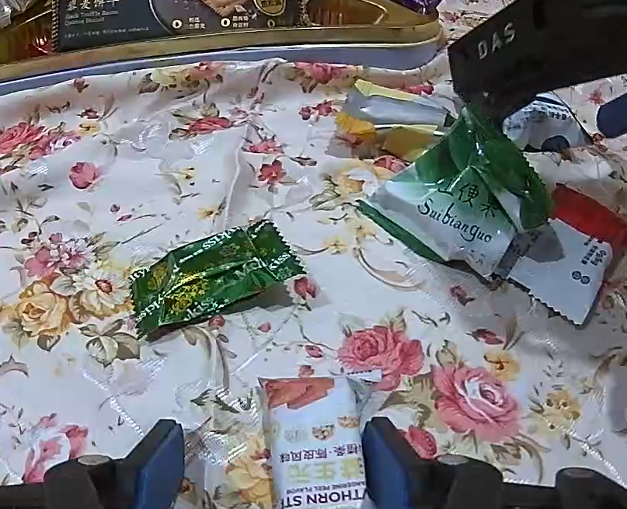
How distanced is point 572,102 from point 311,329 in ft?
0.75

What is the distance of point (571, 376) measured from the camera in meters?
0.18

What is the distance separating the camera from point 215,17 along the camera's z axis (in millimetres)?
280

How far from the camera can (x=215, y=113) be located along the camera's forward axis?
0.28 meters

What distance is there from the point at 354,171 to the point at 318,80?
0.225 feet

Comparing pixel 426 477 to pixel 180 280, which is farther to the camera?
pixel 180 280

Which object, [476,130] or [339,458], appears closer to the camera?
[339,458]

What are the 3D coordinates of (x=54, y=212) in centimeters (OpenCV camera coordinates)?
(-10.6, -1.9, 22.2)

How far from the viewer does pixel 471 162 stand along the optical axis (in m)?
0.21

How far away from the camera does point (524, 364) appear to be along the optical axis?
184mm

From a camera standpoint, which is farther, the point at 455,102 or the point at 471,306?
the point at 455,102

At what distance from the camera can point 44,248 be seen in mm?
206

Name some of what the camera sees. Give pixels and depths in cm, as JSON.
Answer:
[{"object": "white hawthorn snack pack", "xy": [323, 494], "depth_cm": 14.2}, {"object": "green candy", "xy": [218, 280], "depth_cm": 18.3}, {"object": "green-white pack", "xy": [467, 199], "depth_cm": 20.3}, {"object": "red-white pack", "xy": [576, 253], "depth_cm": 20.8}, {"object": "gold tray", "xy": [187, 55], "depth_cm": 27.7}]

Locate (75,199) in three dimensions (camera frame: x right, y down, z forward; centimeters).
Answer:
(-9.9, -2.4, 22.8)

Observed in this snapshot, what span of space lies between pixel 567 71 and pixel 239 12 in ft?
0.57

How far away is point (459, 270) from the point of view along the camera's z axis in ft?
0.70

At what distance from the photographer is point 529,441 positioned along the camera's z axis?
16.3cm

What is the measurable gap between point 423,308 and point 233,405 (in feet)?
0.24
